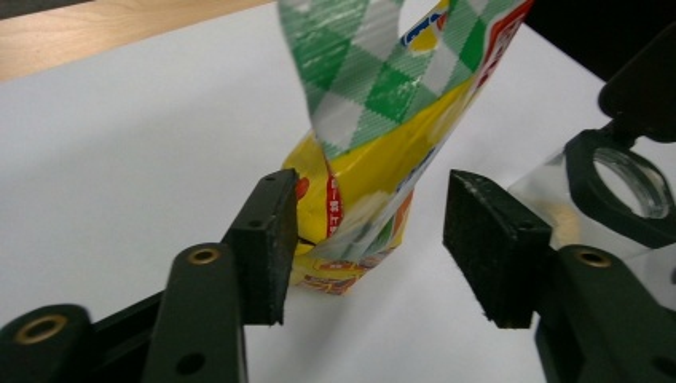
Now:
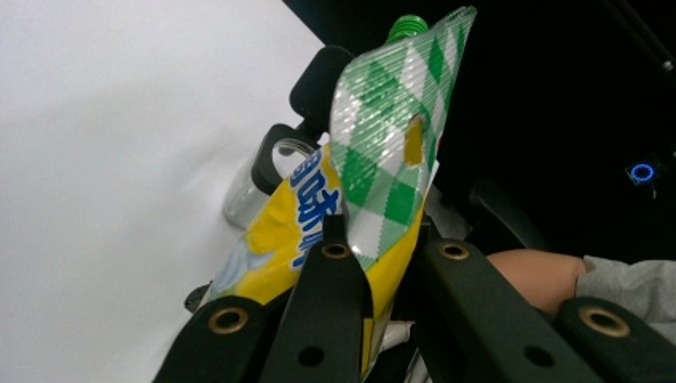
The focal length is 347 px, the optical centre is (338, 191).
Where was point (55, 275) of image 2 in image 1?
[374, 314]
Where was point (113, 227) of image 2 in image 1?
[410, 259]
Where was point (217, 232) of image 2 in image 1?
hidden
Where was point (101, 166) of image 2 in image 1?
hidden
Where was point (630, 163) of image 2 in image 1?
out of view
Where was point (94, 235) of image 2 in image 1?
[396, 268]
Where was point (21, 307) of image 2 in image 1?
[357, 349]
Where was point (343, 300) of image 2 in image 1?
on the gripper
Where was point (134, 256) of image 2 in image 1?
[435, 293]
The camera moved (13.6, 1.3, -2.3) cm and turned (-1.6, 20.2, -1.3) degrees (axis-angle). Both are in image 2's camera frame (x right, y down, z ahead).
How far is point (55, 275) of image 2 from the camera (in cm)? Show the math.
In image 1: (374, 314)
Lens distortion: small
Corrected for the turn = (374, 314) rotated by (1.6, -20.2, 1.3) degrees = (247, 306)
Shift in x = 247 - 55 = 192 px
Pixels from centre = 247 - 338 = -91 px
Depth = (focal length * move right - pixels from centre * move ahead) / shift = (347 * 13.6 - (-91) * (-2.3)) / 192 = (4719.2 - 209.3) / 192 = 4509.9 / 192 = 23.5 cm
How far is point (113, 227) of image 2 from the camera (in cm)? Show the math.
In image 1: (410, 259)
Lens distortion: small
Corrected for the turn = (410, 259) rotated by (1.6, -20.2, 1.3) degrees = (285, 249)
Shift in x = 285 - 113 = 172 px
Pixels from centre = 285 - 338 = -53 px
Depth = (focal length * move right - pixels from centre * move ahead) / shift = (347 * 13.6 - (-53) * (-2.3)) / 172 = (4719.2 - 121.9) / 172 = 4597.3 / 172 = 26.7 cm
